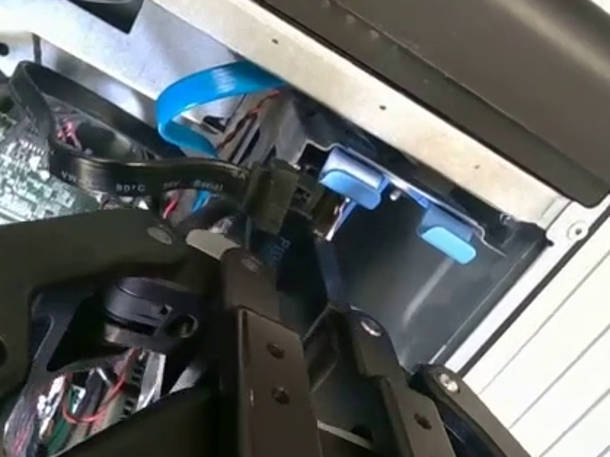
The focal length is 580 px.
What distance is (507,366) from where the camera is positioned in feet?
1.26

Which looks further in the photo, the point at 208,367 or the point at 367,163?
the point at 367,163

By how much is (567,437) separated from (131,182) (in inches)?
15.79

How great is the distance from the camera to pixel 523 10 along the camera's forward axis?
13.1cm

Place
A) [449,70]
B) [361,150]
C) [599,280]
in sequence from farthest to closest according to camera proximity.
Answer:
[599,280]
[361,150]
[449,70]

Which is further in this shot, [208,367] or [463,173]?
[463,173]

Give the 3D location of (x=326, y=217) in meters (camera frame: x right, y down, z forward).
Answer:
(0.006, -0.003, 0.162)

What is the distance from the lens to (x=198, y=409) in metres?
0.08

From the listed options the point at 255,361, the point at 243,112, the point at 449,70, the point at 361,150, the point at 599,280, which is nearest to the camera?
the point at 255,361

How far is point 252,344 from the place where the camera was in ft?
0.30

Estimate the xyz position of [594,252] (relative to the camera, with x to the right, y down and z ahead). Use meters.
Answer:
(0.170, 0.015, 0.353)

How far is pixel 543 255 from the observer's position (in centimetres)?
15.5

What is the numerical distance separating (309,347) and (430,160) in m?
0.05

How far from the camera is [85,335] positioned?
100 millimetres

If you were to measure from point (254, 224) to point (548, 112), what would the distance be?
7.3cm

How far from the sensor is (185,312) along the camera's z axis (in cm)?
10.8

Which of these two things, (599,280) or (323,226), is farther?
(599,280)

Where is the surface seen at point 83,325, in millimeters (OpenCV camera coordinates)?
(-40, 17, 100)

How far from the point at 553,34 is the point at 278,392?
3.99 inches

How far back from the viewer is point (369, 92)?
132 mm

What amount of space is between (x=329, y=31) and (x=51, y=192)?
210 millimetres

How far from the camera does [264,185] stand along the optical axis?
0.14m

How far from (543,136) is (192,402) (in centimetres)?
10.2
